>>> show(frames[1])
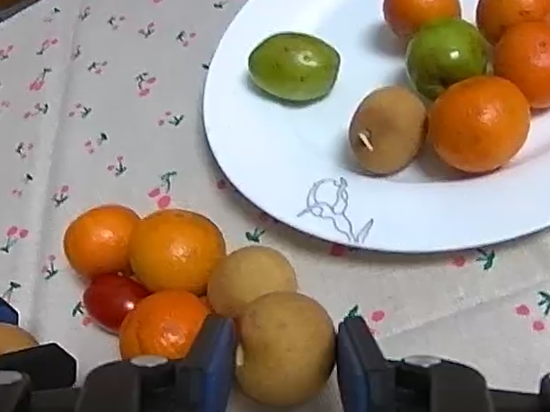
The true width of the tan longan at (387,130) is 2.6 centimetres.
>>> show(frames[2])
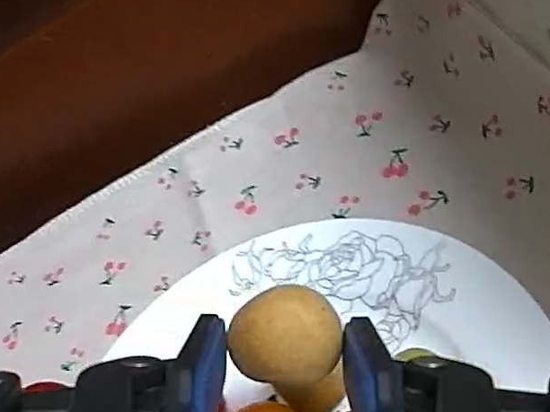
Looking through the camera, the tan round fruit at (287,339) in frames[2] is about 14.0 centimetres away.
